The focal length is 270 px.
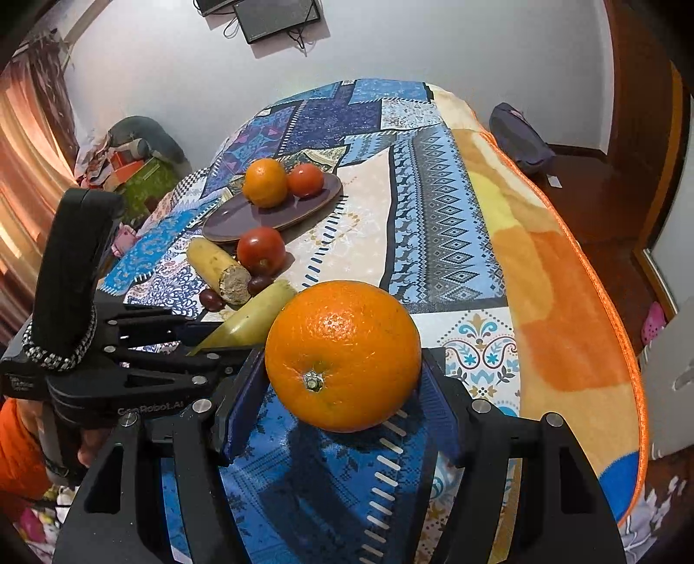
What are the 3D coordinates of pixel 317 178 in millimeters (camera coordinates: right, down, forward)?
(-28, -142, 328)

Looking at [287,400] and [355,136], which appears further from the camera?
[355,136]

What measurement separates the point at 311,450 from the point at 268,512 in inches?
1.92

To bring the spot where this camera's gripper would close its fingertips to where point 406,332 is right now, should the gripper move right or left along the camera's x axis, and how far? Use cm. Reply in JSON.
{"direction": "right", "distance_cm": 2.3}

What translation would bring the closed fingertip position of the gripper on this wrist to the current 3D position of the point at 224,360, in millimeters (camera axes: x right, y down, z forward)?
(-68, 6, 13)

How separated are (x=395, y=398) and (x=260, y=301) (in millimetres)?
120

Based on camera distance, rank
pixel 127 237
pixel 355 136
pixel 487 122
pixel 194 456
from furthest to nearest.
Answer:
pixel 487 122
pixel 127 237
pixel 355 136
pixel 194 456

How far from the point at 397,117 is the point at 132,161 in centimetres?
162.8

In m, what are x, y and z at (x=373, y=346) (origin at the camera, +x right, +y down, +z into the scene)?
(0.011, 0.020, 0.088)

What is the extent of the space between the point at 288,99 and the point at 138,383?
2.563ft

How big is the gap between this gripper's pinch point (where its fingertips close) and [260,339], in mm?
69

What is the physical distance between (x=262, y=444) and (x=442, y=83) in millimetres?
1639

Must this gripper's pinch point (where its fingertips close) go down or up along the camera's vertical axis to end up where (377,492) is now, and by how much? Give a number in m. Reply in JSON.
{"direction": "down", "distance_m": 0.070}

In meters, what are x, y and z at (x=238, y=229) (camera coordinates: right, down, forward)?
(-0.130, -0.076, 0.324)

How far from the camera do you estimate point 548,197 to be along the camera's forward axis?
100.8 centimetres

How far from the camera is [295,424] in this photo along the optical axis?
13.5cm

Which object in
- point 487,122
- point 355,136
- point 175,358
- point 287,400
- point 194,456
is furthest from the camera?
point 487,122

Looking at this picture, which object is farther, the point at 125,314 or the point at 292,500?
the point at 125,314

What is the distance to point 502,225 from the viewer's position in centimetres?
19.6

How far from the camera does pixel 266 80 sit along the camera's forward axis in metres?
1.10

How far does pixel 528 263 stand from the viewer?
0.542 feet

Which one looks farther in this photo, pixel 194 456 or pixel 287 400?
pixel 287 400

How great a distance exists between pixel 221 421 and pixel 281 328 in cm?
4.1

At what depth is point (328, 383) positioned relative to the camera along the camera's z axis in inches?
3.43

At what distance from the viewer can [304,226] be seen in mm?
288

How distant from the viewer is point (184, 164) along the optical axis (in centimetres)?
146.8

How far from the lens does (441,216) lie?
223 millimetres
